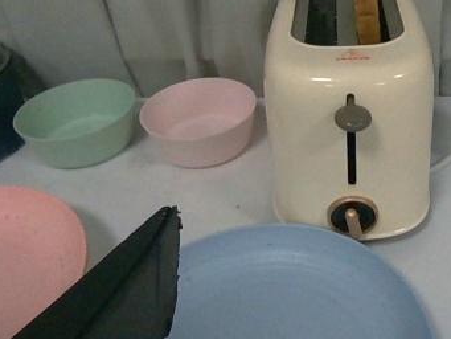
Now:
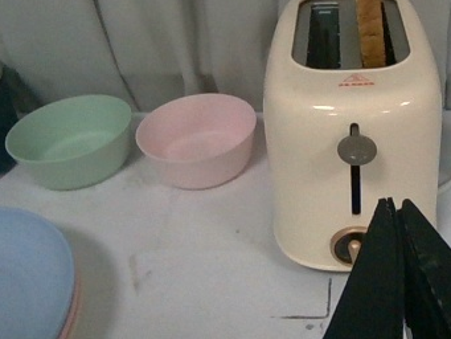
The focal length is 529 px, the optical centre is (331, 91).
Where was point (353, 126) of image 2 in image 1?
[349, 96]
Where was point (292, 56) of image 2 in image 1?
[292, 34]
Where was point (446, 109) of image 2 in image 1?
[439, 93]
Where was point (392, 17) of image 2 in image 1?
[387, 1]
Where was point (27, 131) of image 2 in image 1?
[33, 112]
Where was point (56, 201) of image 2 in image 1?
[62, 180]
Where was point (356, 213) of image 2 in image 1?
[352, 183]
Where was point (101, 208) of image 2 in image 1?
[105, 186]
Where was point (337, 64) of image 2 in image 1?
[335, 42]
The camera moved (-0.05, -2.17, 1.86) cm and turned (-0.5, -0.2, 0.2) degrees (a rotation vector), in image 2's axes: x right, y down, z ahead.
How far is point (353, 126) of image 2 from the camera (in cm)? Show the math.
Match in image 1: (349, 96)
Lens distortion: small
With the camera's turn undone = (349, 96) rotated by (0.5, 0.2, -0.2) degrees = (351, 91)
Parallax in y = 91 - 126 = -35 px
Pixels from centre = 91 - 91 = 0 px
Depth = (focal length × move down - pixels from centre × move ahead) / parallax = (529 × (-2.17) - 0 × 1.86) / (-35) = (-1147.93 - 0) / (-35) = -1147.93 / (-35) = 32.8 cm
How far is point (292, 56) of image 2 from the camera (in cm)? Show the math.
Match in image 1: (292, 34)
Lens distortion: small
With the camera's turn undone = (292, 34) rotated by (0.5, 0.2, -0.2) degrees = (294, 29)
Parallax in y = 29 - 56 = -27 px
Pixels from centre = 29 - 91 = -62 px
Depth = (focal length × move down - pixels from centre × move ahead) / parallax = (529 × (-2.17) - (-62) × 1.86) / (-27) = (-1147.93 - (-115.32)) / (-27) = -1032.61 / (-27) = 38.2 cm
